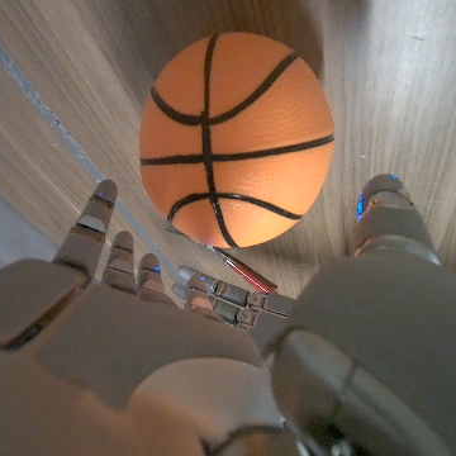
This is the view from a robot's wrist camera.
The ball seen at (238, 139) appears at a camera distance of 12.2 centimeters.
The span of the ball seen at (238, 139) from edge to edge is 9.8 centimeters.
